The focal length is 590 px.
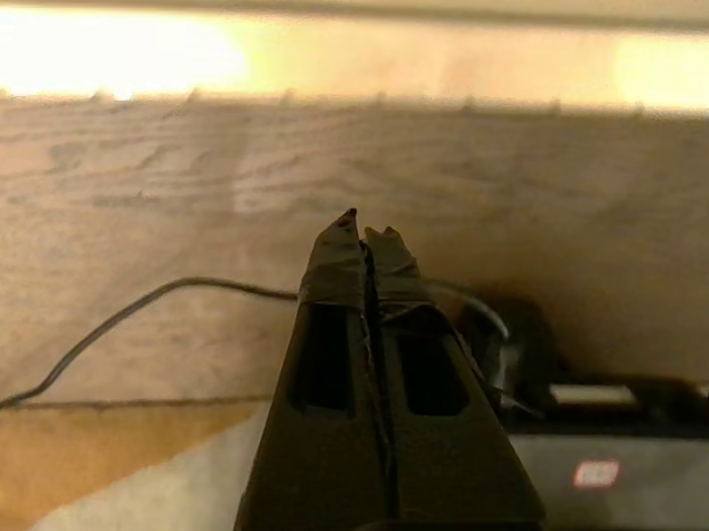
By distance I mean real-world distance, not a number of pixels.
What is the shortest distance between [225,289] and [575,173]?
0.377m

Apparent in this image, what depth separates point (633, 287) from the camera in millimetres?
681

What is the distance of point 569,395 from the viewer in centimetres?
46.4

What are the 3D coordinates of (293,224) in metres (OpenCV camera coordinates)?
(-0.062, -0.042, 0.587)

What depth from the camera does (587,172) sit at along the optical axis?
24.22 inches

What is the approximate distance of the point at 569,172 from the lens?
2.007ft

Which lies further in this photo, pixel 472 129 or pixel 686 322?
pixel 686 322

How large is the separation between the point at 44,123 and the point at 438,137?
0.368 m

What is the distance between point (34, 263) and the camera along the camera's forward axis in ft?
1.856

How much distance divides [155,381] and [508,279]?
0.406 m

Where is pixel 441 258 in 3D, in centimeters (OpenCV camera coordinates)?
(8.9, -0.8, 62.7)

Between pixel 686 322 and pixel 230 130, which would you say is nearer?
pixel 230 130

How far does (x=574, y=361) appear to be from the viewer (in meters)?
0.701

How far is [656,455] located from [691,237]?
1.039 ft

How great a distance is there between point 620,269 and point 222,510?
556 millimetres

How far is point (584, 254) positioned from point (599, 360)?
5.64 inches

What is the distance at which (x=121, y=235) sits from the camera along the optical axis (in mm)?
567

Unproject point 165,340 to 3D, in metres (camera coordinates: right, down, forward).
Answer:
(-0.207, 0.082, 0.623)

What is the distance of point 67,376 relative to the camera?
2.046 ft

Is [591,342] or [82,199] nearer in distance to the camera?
[82,199]

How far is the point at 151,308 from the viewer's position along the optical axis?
0.605 meters
